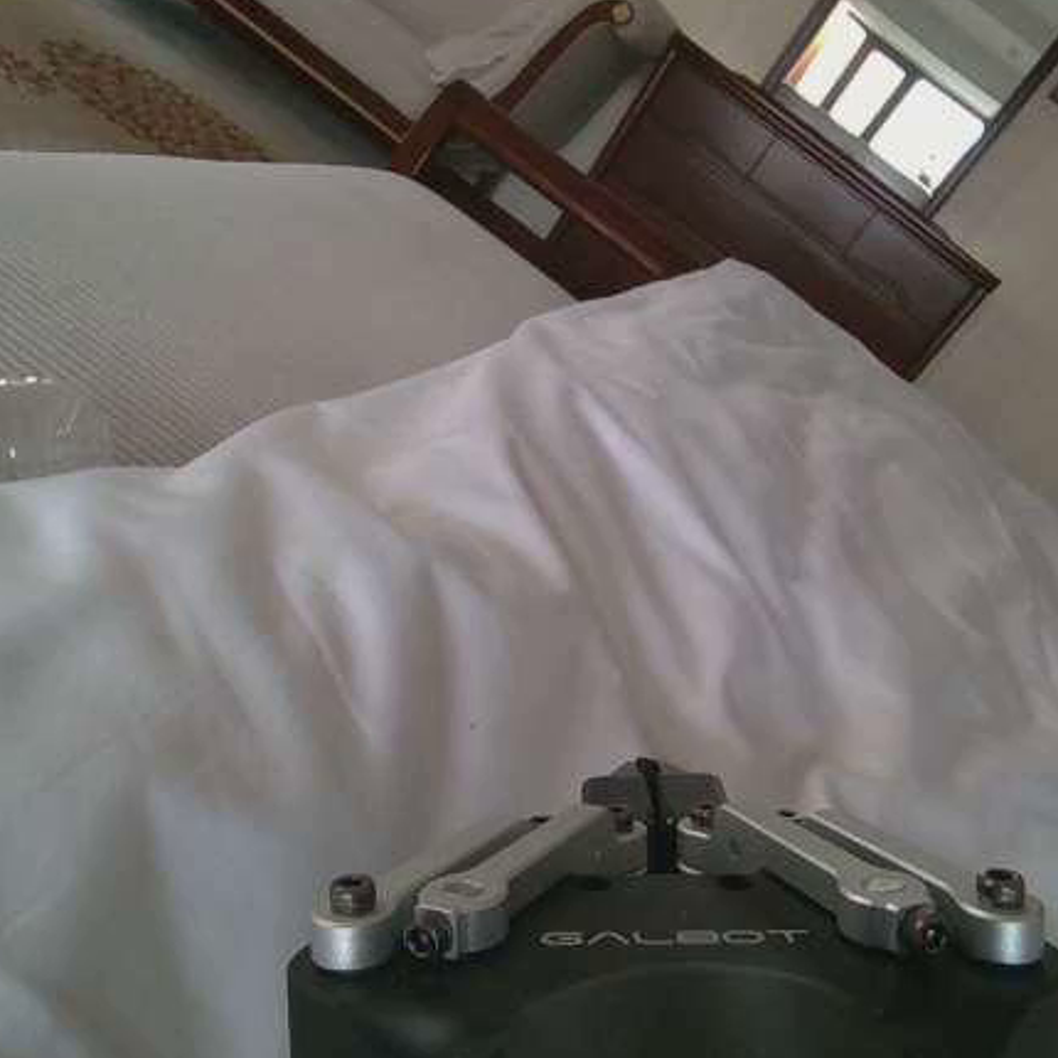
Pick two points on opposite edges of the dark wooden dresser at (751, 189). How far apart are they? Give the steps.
Real span ≈ 112.0 cm
Edge pixels: (638, 105), (947, 337)
Apparent span = √((947 - 638)² + (337 - 105)²) = 386 px
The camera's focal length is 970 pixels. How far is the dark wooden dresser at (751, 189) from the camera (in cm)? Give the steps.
Distance from the camera = focal length × real span / apparent span = 970 × 112.0 / 386 = 281.5 cm
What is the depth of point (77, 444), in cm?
43.2
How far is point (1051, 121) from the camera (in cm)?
297.8
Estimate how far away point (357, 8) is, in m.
2.878
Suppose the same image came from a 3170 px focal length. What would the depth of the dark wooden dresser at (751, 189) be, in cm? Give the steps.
Distance from the camera = focal length × real span / apparent span = 3170 × 112.0 / 386 = 919.8 cm
